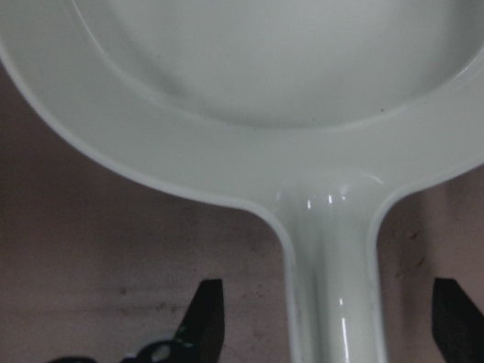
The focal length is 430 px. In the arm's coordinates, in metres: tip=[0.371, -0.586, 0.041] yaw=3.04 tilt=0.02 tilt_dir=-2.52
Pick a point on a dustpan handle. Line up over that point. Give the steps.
Dustpan handle: at (335, 289)
Where the gripper would land: (327, 296)
Error right in the image ≈ 0.000 m
Error up in the image ≈ 0.017 m
Image right, in the arm's axes = (cos(yaw), sin(yaw)) = (cos(3.04), sin(3.04)) = (-0.995, 0.101)
Image up, in the arm's axes = (-sin(yaw), cos(yaw)) = (-0.101, -0.995)
Move = error right * image right + error up * image up = 0.000 * (-0.995, 0.101) + 0.017 * (-0.101, -0.995) = (-0.002, -0.017) m
New position = tip + move = (0.371, -0.586) + (-0.002, -0.017) = (0.369, -0.603) m
Length of the move = sqrt((-0.002)^2 + (-0.017)^2) = 0.017 m
Lined up before moving (within 0.02 m)? 0.017 < 0.02, so yes
